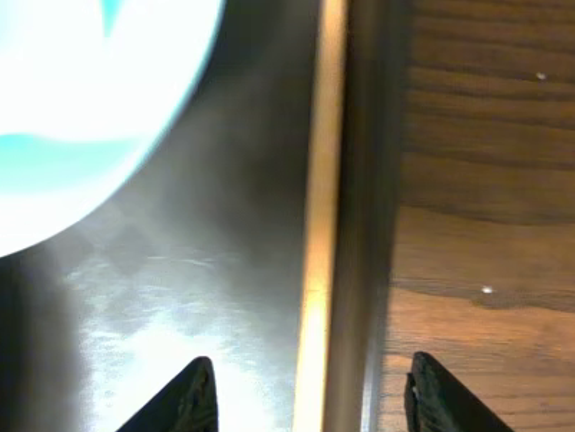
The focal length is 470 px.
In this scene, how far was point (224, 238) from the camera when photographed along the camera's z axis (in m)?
0.131

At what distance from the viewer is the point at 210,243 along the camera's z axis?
0.132 m

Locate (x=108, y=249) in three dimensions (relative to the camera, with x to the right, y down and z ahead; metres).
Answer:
(-0.050, 0.009, 0.132)

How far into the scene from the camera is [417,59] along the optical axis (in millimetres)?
130

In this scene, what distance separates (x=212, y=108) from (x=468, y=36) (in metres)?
0.074

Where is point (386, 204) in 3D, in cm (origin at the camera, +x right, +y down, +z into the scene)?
(2.9, -0.3, 13.3)

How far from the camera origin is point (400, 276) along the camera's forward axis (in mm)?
137

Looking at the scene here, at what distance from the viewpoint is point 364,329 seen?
0.444ft

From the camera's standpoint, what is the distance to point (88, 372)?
0.136 metres

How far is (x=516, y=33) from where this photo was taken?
0.129 m

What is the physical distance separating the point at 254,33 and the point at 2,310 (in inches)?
4.11

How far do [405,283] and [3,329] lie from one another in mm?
116

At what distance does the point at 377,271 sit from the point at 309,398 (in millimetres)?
43

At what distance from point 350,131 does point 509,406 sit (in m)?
0.099

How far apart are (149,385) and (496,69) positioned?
135 mm

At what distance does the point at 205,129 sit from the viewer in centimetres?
12.8

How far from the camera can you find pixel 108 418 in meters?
0.137

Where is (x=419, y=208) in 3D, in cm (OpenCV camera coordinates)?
(3.8, -0.2, 13.4)
